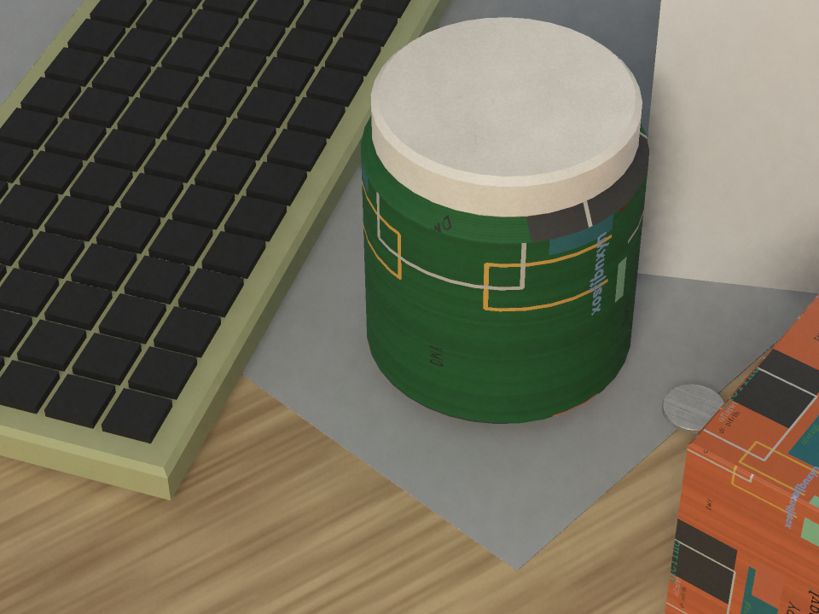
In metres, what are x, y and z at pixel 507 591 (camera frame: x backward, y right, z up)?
(-0.564, 0.028, -0.082)

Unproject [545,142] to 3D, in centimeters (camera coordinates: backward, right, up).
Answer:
(-55.0, 3.8, 4.6)

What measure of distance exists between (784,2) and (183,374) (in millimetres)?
213

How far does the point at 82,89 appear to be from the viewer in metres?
0.711

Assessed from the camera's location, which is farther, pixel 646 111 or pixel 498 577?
pixel 646 111

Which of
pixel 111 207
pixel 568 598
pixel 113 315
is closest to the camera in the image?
pixel 568 598

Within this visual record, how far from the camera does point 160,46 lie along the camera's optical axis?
2.377ft

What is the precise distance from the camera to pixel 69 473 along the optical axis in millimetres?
594

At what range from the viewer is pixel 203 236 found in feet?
2.127

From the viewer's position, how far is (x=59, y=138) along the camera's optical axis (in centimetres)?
68.6

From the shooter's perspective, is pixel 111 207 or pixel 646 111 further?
pixel 646 111

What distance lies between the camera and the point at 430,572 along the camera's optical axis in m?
0.569

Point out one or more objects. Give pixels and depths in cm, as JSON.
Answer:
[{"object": "coin", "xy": [690, 407], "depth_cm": 61.2}]

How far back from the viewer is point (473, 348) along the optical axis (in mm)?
580

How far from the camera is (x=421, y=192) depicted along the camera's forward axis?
1.814 feet

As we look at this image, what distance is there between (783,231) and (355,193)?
0.497 feet

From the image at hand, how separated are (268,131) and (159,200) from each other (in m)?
0.051

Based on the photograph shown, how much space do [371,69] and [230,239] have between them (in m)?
0.106
